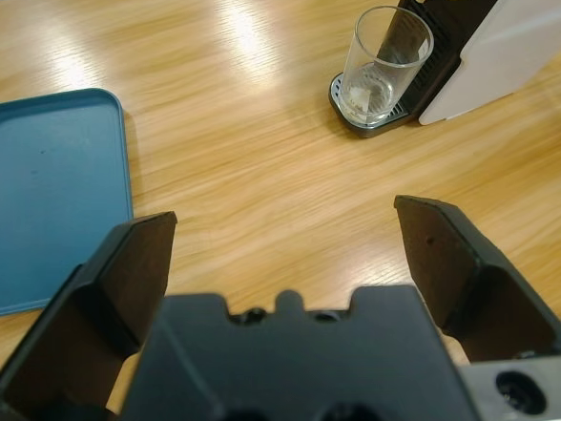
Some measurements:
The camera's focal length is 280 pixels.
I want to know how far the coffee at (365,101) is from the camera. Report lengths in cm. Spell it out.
Thirty centimetres
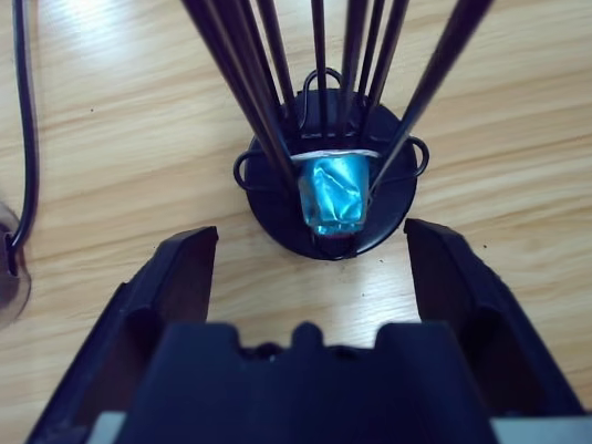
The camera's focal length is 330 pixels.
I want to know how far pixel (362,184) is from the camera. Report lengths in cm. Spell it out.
Eleven centimetres
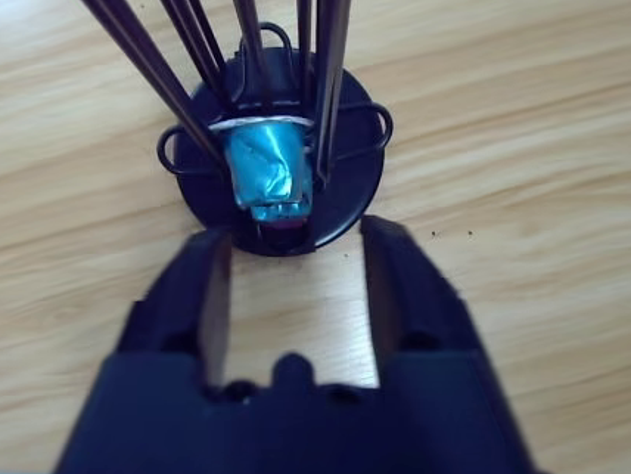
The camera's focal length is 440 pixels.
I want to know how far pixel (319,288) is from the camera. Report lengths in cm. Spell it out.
Twenty-three centimetres
